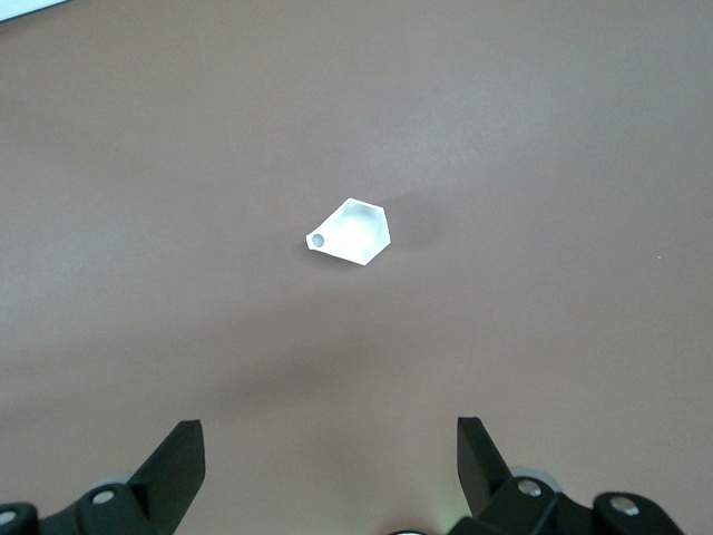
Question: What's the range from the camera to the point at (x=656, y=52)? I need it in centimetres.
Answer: 58.8

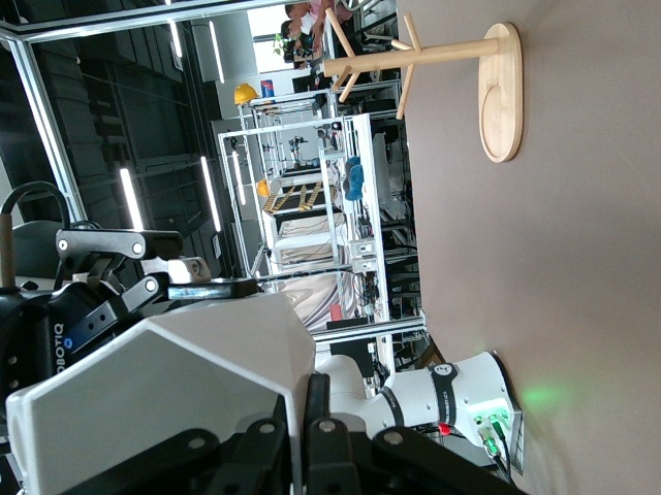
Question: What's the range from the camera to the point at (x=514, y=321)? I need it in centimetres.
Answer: 77.2

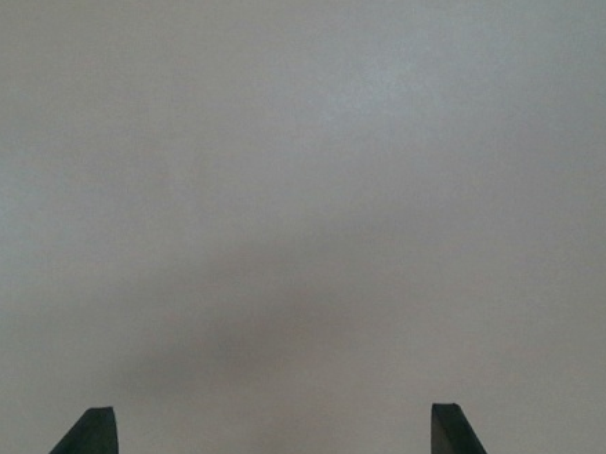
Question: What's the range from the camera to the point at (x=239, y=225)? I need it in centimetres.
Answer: 64.3

